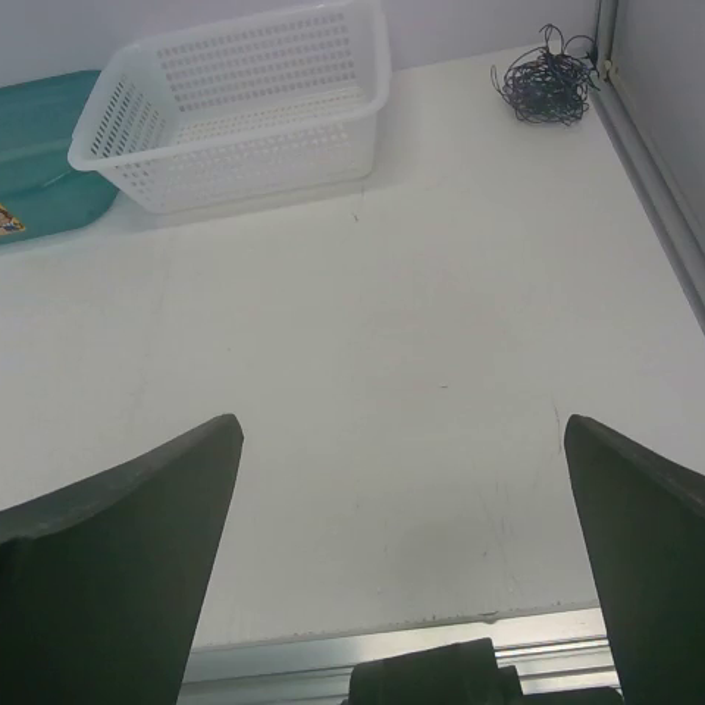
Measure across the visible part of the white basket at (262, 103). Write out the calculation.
Actual span ~ 35.0 cm
Edges: (74, 138), (388, 81)
Span in pixels = sqrt((388 - 74)**2 + (138 - 81)**2) = 319 px
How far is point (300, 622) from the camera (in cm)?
40.0
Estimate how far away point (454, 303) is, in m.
0.540
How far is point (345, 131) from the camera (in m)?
0.584
